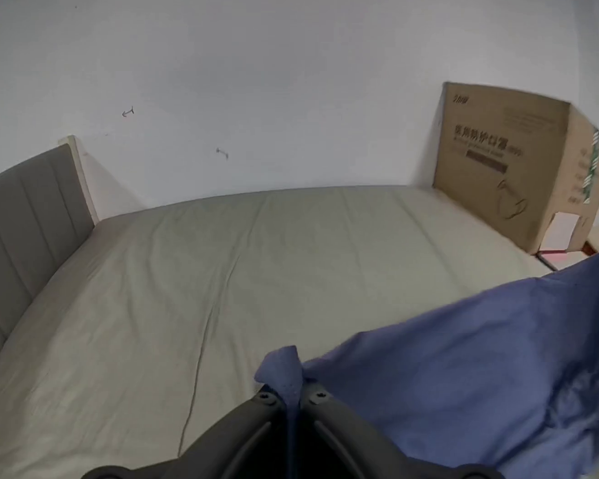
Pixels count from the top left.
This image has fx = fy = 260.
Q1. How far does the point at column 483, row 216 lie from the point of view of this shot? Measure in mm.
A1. Roughly 827 mm.

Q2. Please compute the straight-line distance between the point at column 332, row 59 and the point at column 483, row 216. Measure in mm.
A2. Roughly 793 mm.

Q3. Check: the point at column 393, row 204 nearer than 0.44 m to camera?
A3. No.

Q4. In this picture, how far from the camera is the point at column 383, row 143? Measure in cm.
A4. Roughly 100.3 cm.

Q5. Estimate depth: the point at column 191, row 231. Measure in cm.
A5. Roughly 70.9 cm.

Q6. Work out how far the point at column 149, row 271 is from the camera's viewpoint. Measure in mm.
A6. Roughly 540 mm.

